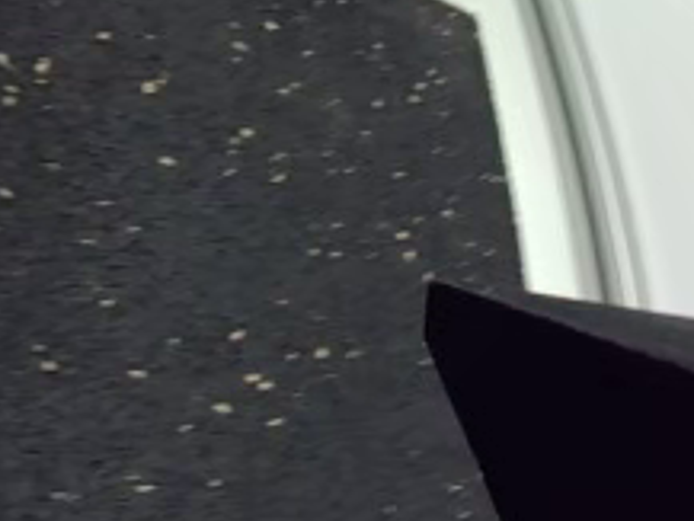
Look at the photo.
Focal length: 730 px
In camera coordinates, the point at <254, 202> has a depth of 32.8 cm.
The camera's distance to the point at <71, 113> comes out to 28.1 cm.
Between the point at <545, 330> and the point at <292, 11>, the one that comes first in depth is the point at <545, 330>.
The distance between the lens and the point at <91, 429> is 25.0 cm.
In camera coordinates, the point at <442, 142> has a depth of 43.2 cm.
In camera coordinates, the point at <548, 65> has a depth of 56.2 cm.
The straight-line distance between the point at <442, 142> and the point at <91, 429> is 27.0 cm.
